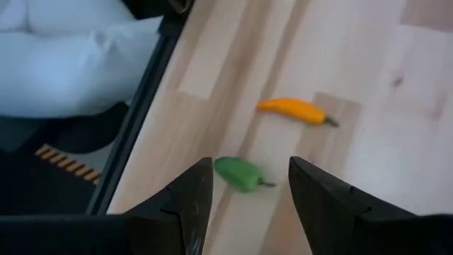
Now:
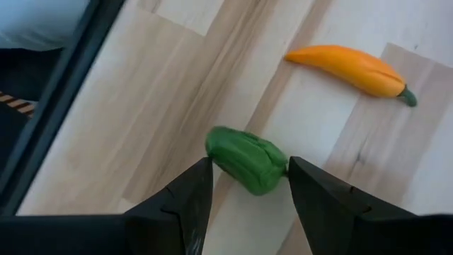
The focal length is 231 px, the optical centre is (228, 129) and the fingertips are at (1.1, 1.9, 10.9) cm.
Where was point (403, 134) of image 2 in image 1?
[333, 145]
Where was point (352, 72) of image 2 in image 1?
[294, 113]
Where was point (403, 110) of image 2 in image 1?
[331, 130]
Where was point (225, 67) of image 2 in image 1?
[222, 118]
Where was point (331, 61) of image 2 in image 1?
[283, 107]
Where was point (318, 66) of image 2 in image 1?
[277, 112]
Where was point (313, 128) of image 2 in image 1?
[279, 148]
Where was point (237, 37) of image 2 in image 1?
[227, 99]
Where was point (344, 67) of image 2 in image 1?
[289, 111]
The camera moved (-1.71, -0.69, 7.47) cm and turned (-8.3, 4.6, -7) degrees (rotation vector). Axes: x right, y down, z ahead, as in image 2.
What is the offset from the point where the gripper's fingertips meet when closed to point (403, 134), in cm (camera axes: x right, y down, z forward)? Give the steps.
Same point in image 1: (333, 145)
Lens distortion: small
With the camera's turn undone = (333, 145) rotated by (8.3, -4.6, 7) degrees = (310, 123)
Parallax in x = 310 - 403 = -93 px
Pixels from centre = 310 - 228 = 82 px
Depth = (focal length * move right - pixels from centre * move ahead) / parallax = (231 * (-1.71) - 82 * 7.47) / (-93) = (-395.01 - 612.54) / (-93) = -1007.55 / (-93) = 10.8 cm
Right of the camera ~ 8.3 cm
Down from the camera ~ 0.3 cm
Offset = (right, down, depth) - fingertips = (8.3, 0.3, 10.8) - (1.1, 1.9, 10.9) = (7.2, -1.6, -0.1) cm
Would the fingertips close on that exact spot? no
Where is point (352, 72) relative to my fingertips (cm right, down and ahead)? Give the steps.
Same point in image 1: (294, 113)
Lens distortion: small
With the camera's turn undone = (294, 113) rotated by (8.3, -4.6, 7) degrees = (279, 87)
Parallax in x = 279 - 352 = -73 px
Pixels from centre = 279 - 228 = 51 px
Depth = (focal length * move right - pixels from centre * move ahead) / parallax = (231 * (-1.71) - 51 * 7.47) / (-73) = (-395.01 - 380.97) / (-73) = -775.98 / (-73) = 10.6 cm
Right of the camera = (x - centre x) * depth / focal length = (352 - 228) * 10.6 / 231 = 5.7 cm
Down from the camera = (y - centre y) * depth / focal length = (72 - 129) * 10.6 / 231 = -2.6 cm
Offset = (right, down, depth) - fingertips = (5.7, -2.6, 10.6) - (1.1, 1.9, 10.9) = (4.6, -4.5, -0.3) cm
Would the fingertips close on that exact spot? no
